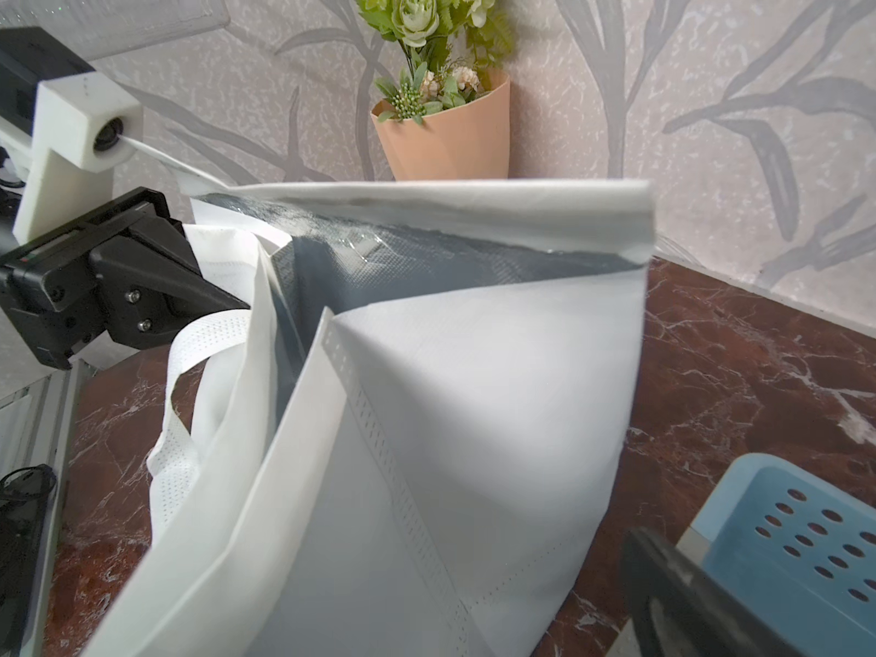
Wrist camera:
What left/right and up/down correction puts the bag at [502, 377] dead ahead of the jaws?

right: 15mm, up: 32mm

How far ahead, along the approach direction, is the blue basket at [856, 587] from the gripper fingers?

63mm

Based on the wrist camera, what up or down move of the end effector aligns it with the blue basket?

down: 121mm

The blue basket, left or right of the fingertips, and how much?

right: 227mm

